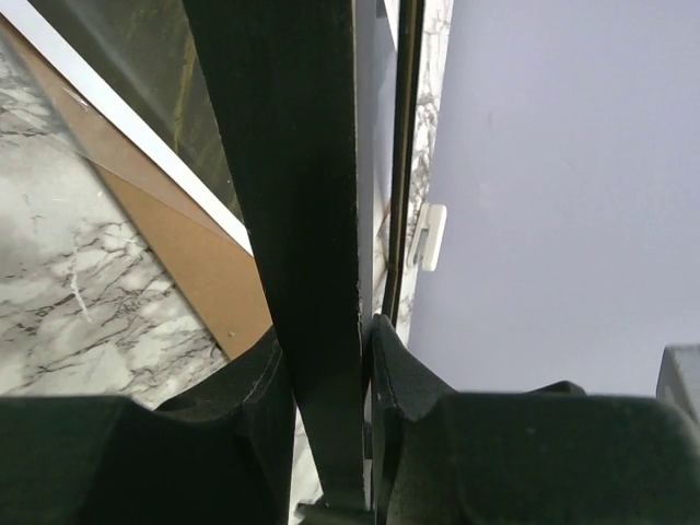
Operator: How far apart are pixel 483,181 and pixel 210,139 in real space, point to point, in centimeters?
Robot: 53.8 cm
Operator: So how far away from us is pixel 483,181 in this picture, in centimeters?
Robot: 68.7 cm
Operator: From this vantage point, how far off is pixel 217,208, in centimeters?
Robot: 25.3 cm
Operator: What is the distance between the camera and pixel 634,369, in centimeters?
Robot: 64.5 cm
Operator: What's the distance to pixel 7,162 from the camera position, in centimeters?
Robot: 15.6 cm
